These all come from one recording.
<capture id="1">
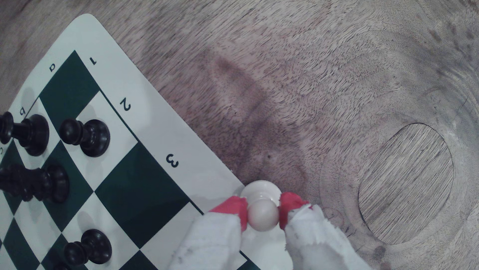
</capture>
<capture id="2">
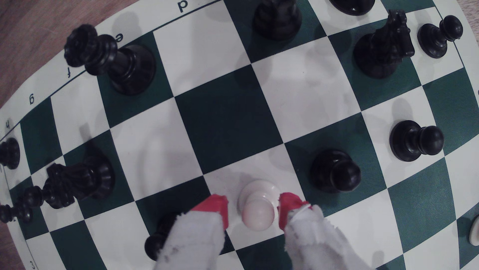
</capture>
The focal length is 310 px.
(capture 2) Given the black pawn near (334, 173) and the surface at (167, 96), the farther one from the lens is the surface at (167, 96).
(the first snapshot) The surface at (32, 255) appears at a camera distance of 131 mm.
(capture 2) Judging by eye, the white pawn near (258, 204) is 116 mm from the camera.
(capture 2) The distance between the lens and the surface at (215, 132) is 132 mm.
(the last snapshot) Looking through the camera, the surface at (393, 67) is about 121 mm away.
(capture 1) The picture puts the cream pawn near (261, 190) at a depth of 128 mm.
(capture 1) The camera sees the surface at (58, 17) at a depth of 150 mm.
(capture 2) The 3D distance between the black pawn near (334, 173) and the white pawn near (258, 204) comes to 32 mm.
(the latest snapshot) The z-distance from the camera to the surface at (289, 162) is 130 mm.
